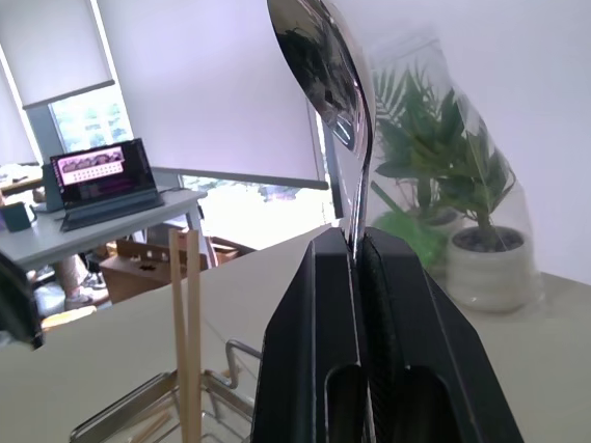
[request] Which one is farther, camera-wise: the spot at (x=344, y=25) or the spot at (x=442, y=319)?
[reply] the spot at (x=344, y=25)
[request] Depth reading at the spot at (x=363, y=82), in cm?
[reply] around 9.4 centimeters
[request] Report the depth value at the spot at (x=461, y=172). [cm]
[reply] around 45.2 centimeters
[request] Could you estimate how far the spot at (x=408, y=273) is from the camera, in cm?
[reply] around 7.3 centimeters
